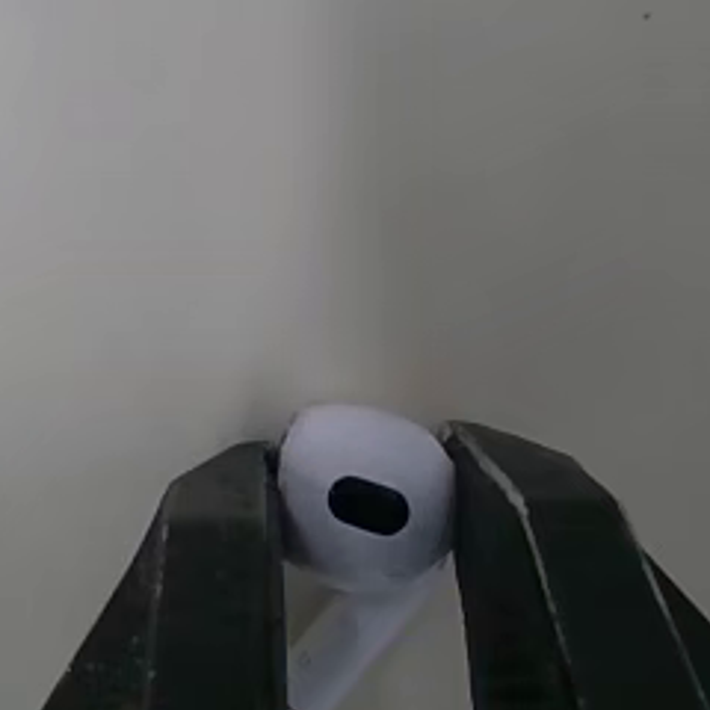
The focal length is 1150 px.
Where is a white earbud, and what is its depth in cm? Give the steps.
Location: (365, 477)
Opposite edges: (365, 409), (365, 670)
Span in pixels = 670 - 409 = 261 px
Actual span ≈ 2.3 cm
Depth = focal length * actual span / span in pixels = 1150 * 2.3 / 261 = 10.1 cm
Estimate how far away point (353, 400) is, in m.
0.10
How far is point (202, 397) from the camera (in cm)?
10.1
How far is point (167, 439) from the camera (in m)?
0.10
